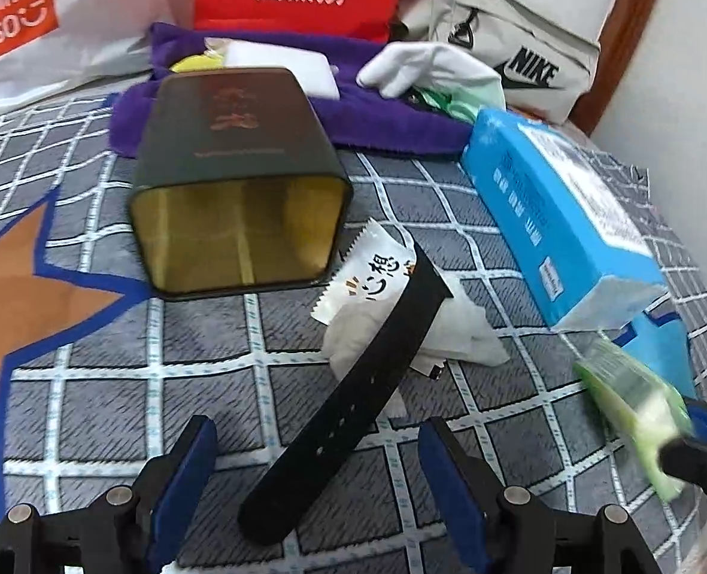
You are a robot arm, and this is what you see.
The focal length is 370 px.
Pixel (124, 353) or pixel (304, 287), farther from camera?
Pixel (304, 287).
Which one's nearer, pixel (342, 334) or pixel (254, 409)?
Pixel (254, 409).
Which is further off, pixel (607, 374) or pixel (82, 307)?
Pixel (607, 374).
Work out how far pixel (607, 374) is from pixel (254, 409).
~0.170m.
